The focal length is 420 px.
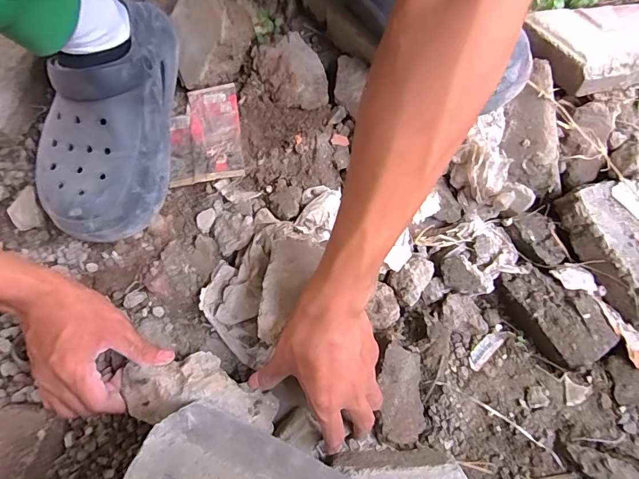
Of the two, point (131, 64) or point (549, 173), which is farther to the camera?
point (549, 173)

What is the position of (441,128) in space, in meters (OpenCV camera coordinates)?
(0.071, -0.064, 0.235)

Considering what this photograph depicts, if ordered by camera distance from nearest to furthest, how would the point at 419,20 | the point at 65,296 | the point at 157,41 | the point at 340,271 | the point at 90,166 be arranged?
the point at 419,20, the point at 340,271, the point at 65,296, the point at 90,166, the point at 157,41

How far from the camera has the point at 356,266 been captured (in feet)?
0.97

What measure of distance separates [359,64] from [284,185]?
162 mm

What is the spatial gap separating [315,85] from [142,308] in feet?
1.04

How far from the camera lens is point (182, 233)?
1.523 feet

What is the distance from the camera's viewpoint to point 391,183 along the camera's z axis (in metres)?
0.26

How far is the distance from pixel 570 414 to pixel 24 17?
0.58m

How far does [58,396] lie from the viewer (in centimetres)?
37.1

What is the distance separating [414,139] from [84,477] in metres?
0.44

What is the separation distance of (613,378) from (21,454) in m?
0.57

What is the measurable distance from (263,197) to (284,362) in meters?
0.19

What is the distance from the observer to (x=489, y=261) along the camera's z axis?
45.5 centimetres

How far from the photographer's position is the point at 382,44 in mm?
244

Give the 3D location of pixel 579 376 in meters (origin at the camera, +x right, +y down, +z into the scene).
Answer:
(0.265, 0.140, 0.404)

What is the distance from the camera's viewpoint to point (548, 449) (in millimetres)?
403

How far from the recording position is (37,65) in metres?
0.48

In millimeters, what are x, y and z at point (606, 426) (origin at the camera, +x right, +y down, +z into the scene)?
(286, 186, 392)

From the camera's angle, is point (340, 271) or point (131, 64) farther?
point (131, 64)

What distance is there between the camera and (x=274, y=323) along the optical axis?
14.73 inches

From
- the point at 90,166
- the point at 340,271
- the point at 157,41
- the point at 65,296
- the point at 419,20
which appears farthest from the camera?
the point at 157,41
